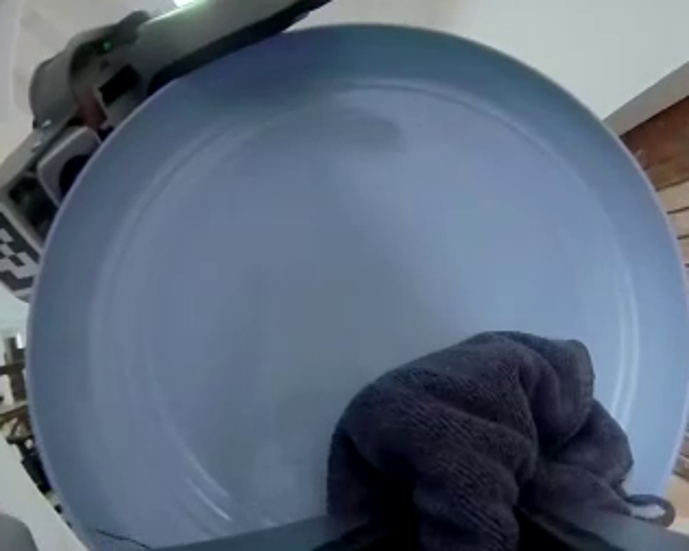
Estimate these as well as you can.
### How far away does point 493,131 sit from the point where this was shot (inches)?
I'd say 5.7 in.

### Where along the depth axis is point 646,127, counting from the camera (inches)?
Roughly 21.8 in.

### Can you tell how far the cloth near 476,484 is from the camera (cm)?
Roughly 7.1 cm from the viewpoint.

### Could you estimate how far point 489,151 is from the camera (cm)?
14.8 cm from the camera.

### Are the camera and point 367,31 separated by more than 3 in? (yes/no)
Yes

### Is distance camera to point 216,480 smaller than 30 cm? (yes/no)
Yes

